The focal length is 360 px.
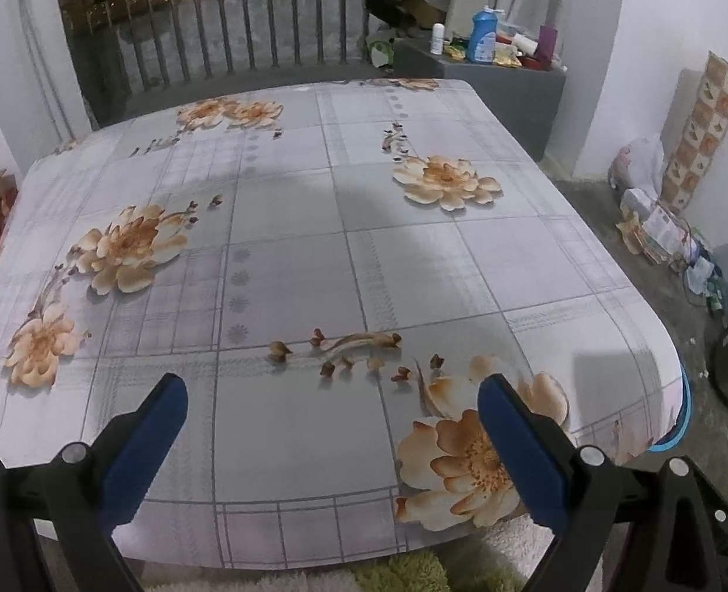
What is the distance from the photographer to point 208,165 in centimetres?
35.2

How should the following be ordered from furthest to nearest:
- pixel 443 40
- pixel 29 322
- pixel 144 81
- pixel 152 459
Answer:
pixel 144 81, pixel 443 40, pixel 29 322, pixel 152 459

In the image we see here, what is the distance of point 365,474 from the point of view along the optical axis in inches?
6.89

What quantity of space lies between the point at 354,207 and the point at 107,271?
8.99 inches

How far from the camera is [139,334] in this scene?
22.1 cm

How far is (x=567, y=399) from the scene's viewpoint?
201 mm

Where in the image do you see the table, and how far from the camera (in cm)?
(293, 261), 26.9 cm

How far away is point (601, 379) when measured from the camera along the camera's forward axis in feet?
0.69

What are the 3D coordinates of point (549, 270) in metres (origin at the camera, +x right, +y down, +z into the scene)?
(0.158, -0.020, 0.276)

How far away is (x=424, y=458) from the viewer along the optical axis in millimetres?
180

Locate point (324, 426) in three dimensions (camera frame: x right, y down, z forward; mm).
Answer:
(-21, 73, 192)

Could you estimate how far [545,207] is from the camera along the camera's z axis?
13.15 inches

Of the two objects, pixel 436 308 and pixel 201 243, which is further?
pixel 201 243

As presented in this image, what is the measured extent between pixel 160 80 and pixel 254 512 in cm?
260.7

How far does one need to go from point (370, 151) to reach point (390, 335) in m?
0.23

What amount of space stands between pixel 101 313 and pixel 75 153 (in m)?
0.37

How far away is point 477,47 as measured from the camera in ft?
2.81

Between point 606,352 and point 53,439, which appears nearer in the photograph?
point 53,439

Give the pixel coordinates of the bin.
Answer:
(683, 414)
